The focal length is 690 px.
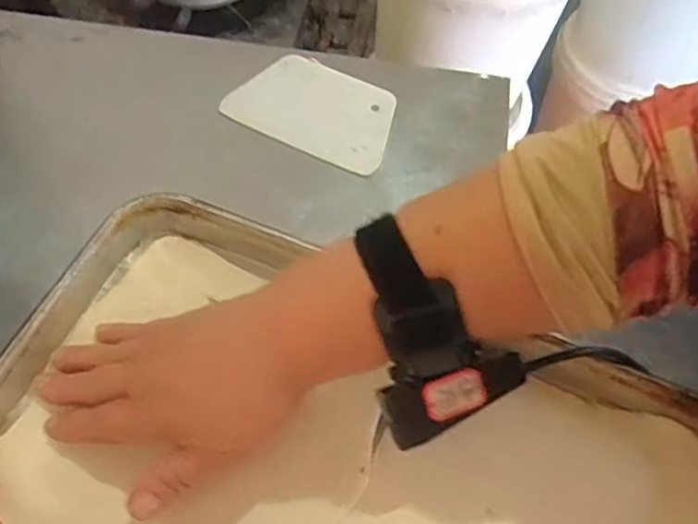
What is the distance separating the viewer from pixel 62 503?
0.354m

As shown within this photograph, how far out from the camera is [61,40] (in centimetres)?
64.1

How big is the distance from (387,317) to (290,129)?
0.334 meters

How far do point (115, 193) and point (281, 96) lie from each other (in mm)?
167

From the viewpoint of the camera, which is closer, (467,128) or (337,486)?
(337,486)

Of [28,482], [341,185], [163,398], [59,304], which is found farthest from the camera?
[341,185]

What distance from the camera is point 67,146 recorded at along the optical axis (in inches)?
22.55

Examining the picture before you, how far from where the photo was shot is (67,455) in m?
0.365

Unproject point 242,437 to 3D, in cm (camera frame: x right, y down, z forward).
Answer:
(-4.9, 8.1, 31.5)

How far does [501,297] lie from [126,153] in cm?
38.7

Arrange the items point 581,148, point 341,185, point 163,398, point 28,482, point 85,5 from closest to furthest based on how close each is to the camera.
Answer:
point 581,148, point 163,398, point 28,482, point 341,185, point 85,5

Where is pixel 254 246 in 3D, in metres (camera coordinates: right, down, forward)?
(-0.059, -0.010, 0.429)

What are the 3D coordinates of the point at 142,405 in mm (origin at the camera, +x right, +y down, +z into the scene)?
(-100, 70, 332)

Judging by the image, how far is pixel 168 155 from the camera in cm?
57.5

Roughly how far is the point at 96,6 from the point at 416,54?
0.634 metres

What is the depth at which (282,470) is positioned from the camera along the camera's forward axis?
361mm

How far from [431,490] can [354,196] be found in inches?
10.47

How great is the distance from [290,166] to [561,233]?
1.114ft

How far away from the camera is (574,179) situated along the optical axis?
0.276m

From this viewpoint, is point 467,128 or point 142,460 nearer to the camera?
point 142,460

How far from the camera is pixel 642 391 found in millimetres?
386

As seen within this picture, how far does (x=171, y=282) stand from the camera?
422 mm

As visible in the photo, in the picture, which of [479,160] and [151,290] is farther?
[479,160]
